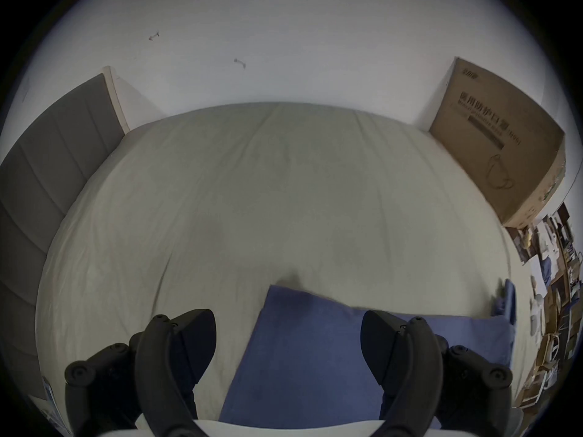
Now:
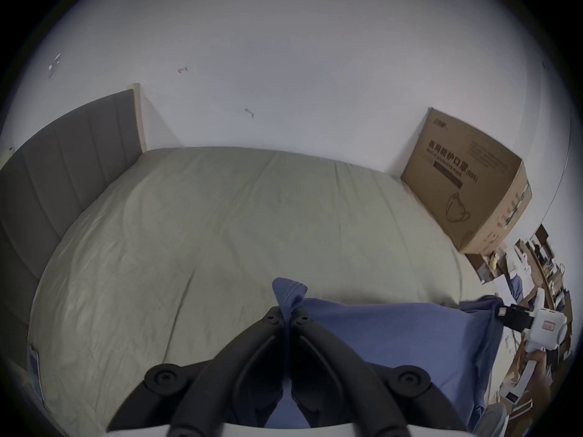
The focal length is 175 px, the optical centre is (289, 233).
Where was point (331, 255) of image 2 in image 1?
[372, 241]
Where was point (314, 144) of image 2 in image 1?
[325, 91]
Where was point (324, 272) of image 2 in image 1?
[366, 273]
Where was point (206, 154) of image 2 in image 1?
[192, 118]
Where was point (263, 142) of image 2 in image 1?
[261, 95]
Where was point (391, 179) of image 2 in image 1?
[420, 132]
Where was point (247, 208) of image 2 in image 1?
[239, 175]
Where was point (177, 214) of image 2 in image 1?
[146, 201]
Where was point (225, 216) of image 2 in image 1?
[207, 191]
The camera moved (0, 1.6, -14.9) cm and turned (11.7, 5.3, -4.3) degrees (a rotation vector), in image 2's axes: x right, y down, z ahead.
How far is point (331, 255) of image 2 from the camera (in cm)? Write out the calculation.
In image 1: (372, 241)
Lens distortion: too large to triangulate
Depth ≈ 37.7 cm
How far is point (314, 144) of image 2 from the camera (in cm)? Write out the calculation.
In image 1: (325, 91)
Lens distortion: too large to triangulate
Depth ≈ 79.0 cm
